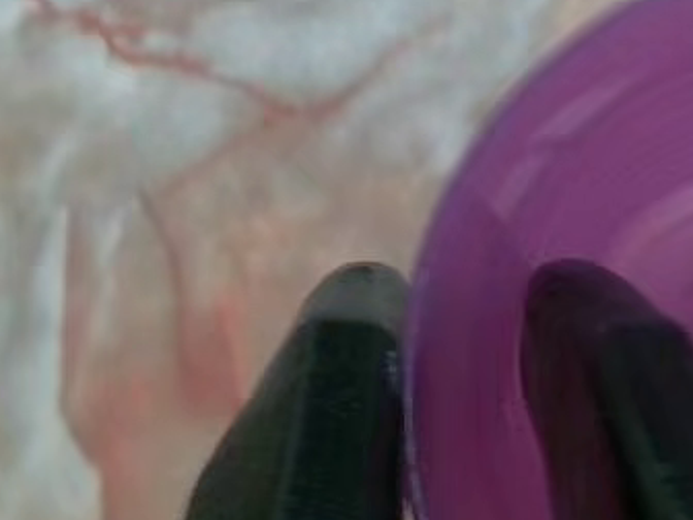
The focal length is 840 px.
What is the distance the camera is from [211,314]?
197 millimetres

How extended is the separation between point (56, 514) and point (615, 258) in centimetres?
14.4

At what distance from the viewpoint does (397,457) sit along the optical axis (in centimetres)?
6.5

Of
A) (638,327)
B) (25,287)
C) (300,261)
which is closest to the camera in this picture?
(638,327)

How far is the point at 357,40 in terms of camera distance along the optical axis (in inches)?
7.81

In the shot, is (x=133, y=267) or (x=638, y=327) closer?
(x=638, y=327)

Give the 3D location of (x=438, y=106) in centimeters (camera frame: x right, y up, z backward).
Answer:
(2.1, 3.4, -18.4)

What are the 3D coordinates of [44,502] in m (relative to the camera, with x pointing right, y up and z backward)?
(-0.071, -0.057, -0.205)

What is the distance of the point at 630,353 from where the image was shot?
0.232 ft

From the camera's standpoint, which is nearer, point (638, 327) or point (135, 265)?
point (638, 327)

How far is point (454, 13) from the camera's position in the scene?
0.19m

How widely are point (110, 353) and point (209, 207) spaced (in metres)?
0.04

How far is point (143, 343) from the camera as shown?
204mm

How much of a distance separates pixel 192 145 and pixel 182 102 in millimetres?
13

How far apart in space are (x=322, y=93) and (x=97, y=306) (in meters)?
0.08

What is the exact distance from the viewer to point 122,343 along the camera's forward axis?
0.21m

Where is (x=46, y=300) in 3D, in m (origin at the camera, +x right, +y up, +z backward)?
(-0.077, -0.010, -0.222)

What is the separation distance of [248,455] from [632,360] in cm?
3.3

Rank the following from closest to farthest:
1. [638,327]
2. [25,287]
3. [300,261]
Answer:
[638,327] → [300,261] → [25,287]

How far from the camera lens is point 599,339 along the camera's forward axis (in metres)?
0.07

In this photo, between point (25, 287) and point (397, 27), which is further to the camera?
point (25, 287)

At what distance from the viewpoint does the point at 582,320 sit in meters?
0.08

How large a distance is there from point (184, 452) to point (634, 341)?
138mm
